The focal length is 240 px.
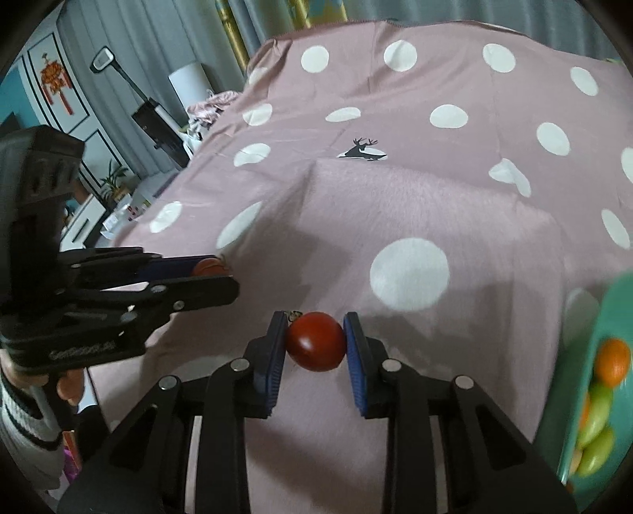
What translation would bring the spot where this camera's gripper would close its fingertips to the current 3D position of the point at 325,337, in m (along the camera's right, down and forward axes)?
(0.002, -0.002, -0.027)

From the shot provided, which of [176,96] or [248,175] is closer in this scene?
[248,175]

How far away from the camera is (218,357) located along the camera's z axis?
187 mm

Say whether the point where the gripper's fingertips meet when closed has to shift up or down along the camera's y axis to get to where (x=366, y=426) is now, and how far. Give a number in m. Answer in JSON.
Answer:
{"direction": "down", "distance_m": 0.074}

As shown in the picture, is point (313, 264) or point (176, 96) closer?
point (313, 264)

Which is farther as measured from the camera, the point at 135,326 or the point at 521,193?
the point at 521,193

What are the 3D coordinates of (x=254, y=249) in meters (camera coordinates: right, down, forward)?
(-0.062, -0.009, 0.230)

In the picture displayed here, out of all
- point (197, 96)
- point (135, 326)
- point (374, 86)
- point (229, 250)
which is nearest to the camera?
point (135, 326)

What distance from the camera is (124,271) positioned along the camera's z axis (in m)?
0.122

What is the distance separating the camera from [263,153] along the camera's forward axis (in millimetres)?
380

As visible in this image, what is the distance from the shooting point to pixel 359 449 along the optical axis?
120mm

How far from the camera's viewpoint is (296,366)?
6.70 inches

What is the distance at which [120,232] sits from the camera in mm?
380

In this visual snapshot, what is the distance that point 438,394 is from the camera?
6.4cm

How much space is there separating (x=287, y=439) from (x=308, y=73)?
2.009ft

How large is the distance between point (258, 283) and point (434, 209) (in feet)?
0.596

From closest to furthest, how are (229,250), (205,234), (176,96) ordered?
(229,250) < (205,234) < (176,96)

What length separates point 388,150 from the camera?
0.989 feet

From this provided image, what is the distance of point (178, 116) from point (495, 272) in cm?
166.8

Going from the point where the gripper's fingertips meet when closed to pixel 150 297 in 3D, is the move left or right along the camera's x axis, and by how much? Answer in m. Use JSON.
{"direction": "left", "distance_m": 0.078}

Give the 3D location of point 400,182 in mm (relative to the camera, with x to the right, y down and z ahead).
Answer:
(83, -77, 226)

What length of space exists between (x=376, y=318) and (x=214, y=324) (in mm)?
144

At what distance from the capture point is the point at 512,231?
166mm

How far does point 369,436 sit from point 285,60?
0.663 m

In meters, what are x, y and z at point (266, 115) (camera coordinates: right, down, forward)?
(-0.116, -0.320, 0.466)

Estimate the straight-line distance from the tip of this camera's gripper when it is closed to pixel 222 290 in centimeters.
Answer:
5.9

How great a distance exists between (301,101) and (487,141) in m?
0.386
